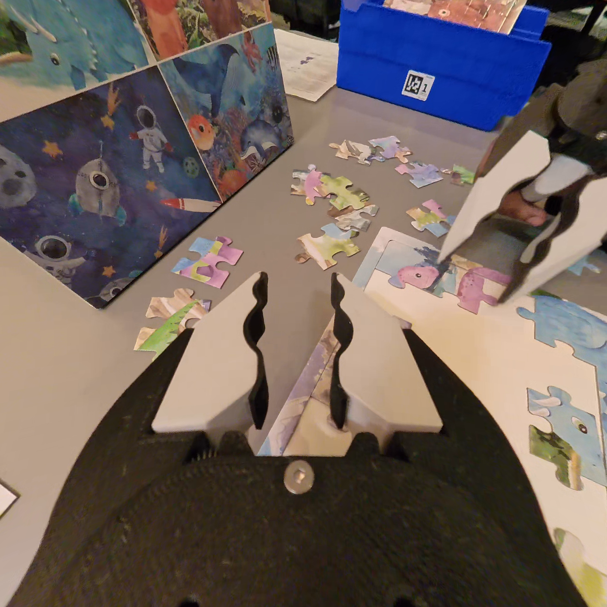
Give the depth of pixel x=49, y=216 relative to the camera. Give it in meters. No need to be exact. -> 0.16 meters
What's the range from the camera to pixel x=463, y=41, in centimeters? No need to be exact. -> 33 centimeters
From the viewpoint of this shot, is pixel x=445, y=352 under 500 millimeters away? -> yes
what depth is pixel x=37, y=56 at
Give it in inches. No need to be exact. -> 5 inches
